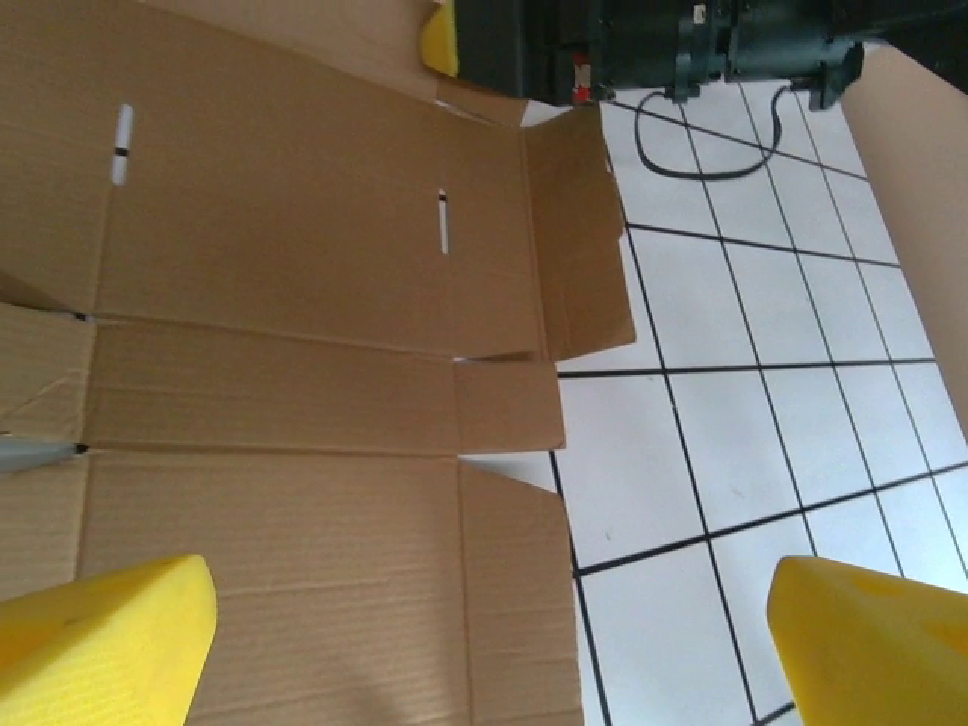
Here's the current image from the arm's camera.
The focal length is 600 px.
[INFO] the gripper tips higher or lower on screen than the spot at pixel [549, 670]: higher
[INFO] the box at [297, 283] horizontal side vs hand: left
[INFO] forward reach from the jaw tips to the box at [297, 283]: 0.18 m
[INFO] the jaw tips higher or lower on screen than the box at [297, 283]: lower
